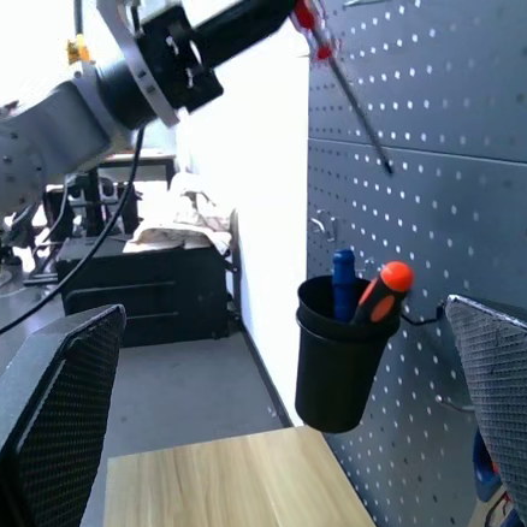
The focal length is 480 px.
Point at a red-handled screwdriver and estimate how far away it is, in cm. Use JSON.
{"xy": [388, 289], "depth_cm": 31.0}
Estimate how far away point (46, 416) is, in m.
0.066
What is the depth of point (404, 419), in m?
0.437
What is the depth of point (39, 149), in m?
0.290
